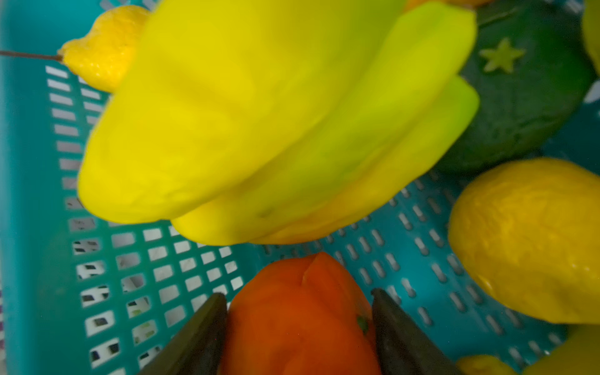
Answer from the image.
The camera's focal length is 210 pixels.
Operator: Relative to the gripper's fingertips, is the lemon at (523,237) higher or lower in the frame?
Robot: In the frame, the lemon at (523,237) appears higher than the gripper's fingertips.
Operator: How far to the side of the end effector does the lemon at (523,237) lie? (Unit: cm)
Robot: Approximately 8.0 centimeters to the right.
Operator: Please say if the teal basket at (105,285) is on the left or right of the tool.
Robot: I'd say left.
